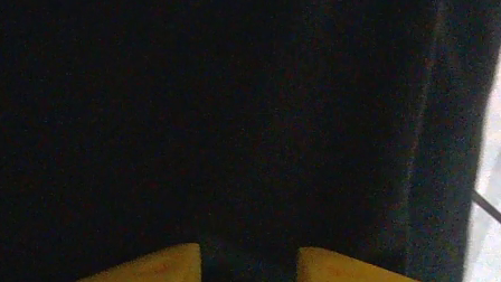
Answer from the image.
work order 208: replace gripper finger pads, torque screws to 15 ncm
From fingertips to the spot seen at (166, 36), what's the distance? Give it in centimeters. Format: JSON
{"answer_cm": 5.1}
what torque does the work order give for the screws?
it says to torque the screws to 15 ncm.
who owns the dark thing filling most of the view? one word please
unknown
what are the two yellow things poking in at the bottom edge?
they look like the tips of the gripper's fingers.
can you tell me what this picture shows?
a very dark, nearly black surface fills most of the view, with two yellow gripper tips at the bottom and a bright pale strip along the right edge.
